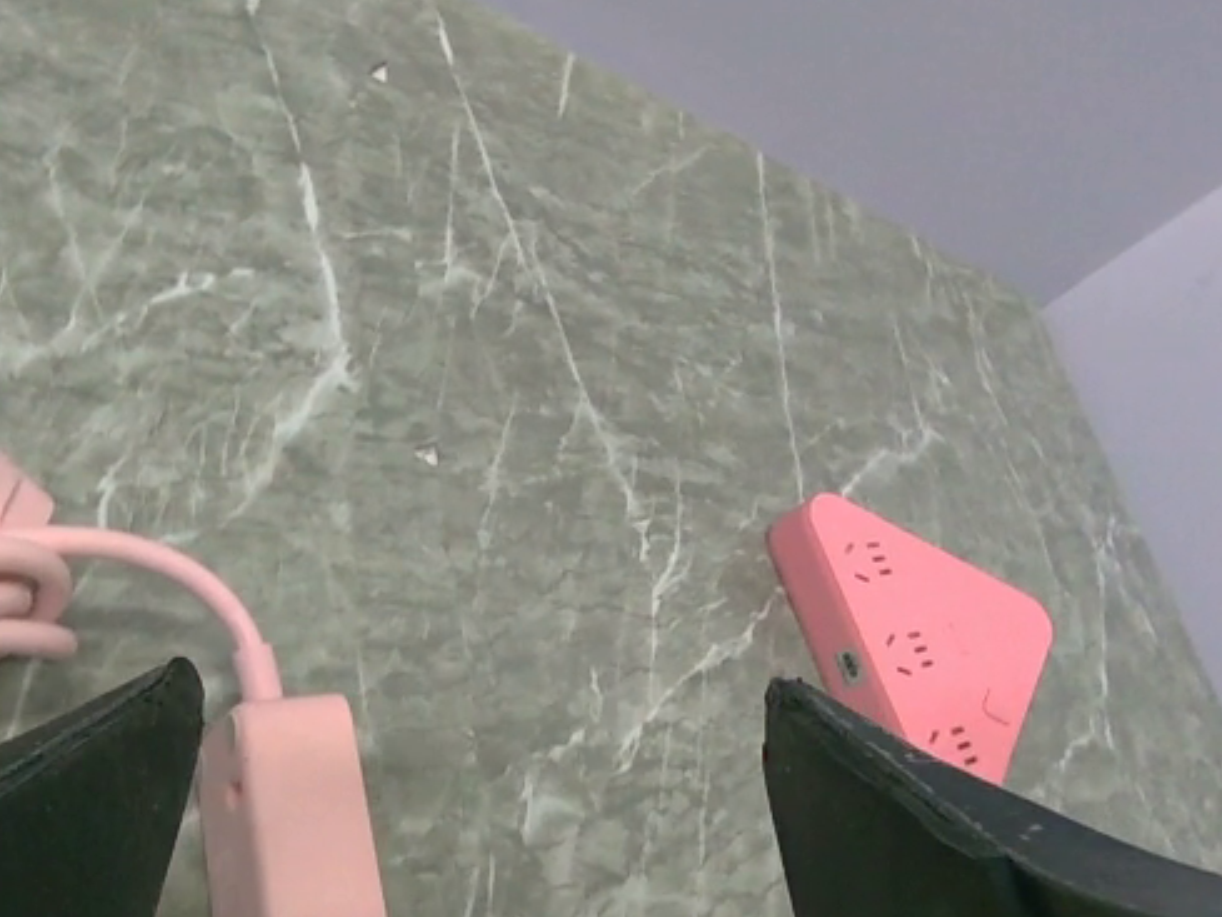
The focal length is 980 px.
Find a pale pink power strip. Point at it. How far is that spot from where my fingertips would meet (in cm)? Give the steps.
Where the fingertips would meet: at (480, 695), depth: about 14.9 cm
Pale pink power strip: at (930, 645), depth: about 40.5 cm
Forward = object depth - fingertip depth = 40.5 - 14.9 = 25.6 cm
Right of the fingertips: about 17.7 cm
Down from the fingertips: about 1.0 cm
Straight-line distance = sqrt(forward^2 + right^2 + down^2) = sqrt(25.6^2 + 17.7^2 + 1.0^2) = 31.1 cm
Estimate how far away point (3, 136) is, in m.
0.30
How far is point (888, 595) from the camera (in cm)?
40.8
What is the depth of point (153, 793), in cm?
13.0
